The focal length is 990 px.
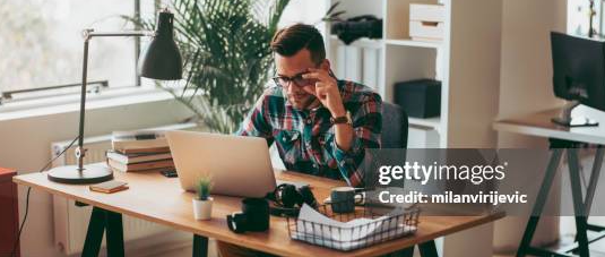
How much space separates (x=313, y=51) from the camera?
334 centimetres

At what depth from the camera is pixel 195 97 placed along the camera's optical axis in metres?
5.06

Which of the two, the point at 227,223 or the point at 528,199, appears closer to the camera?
the point at 227,223

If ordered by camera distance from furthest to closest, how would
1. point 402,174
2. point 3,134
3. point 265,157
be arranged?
point 3,134 → point 402,174 → point 265,157

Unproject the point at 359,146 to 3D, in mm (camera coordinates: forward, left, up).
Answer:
(3324, -190, -61)

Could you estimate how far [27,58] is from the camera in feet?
15.0

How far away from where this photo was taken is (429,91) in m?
4.52

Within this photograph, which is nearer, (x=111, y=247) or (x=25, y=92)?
(x=111, y=247)

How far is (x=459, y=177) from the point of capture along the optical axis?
3.80m

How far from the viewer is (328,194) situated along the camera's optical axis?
125 inches

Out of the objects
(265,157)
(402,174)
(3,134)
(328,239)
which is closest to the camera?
(328,239)

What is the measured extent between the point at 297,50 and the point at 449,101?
124 cm

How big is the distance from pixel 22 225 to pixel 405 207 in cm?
189

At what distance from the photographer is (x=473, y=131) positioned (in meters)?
4.50

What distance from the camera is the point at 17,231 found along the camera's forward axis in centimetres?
406

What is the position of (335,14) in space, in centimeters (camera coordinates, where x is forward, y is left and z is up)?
(453, -15, 52)

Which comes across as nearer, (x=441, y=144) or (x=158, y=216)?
(x=158, y=216)

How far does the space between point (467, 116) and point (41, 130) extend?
192 centimetres

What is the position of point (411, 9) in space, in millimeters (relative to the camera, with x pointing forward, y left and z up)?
(4456, -488, 534)

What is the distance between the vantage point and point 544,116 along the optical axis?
4769 mm

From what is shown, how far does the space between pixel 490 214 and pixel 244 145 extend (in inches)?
30.2

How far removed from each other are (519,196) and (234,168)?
247 centimetres

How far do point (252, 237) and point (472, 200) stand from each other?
0.86 meters
